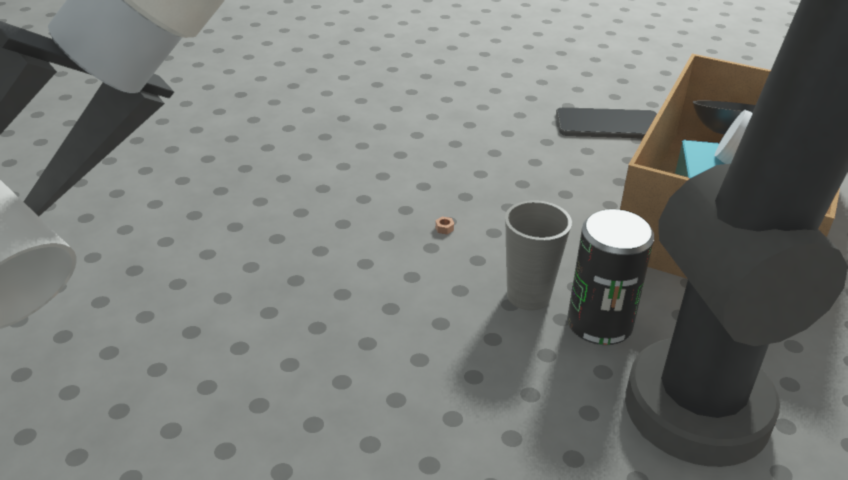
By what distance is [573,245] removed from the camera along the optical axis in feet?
3.167

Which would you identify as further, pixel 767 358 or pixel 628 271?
pixel 767 358

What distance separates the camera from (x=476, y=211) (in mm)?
1014

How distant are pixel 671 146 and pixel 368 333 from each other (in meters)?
0.528

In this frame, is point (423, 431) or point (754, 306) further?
point (423, 431)

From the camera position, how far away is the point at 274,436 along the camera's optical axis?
0.741 metres

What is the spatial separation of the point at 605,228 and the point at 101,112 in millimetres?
460

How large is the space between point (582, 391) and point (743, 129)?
1.143 feet

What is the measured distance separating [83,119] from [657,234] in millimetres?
607

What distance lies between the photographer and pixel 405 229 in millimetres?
983

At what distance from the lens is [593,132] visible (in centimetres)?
115.2

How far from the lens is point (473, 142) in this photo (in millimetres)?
1139

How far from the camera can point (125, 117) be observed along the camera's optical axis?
1.638ft

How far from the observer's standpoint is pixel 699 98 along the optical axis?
3.665ft

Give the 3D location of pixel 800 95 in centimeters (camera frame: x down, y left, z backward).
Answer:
(-9.4, -24.6, -55.7)

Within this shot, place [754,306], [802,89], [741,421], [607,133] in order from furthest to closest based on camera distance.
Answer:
[607,133] → [741,421] → [754,306] → [802,89]

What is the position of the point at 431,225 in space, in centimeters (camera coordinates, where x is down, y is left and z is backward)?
(-1.7, -0.9, -99.0)
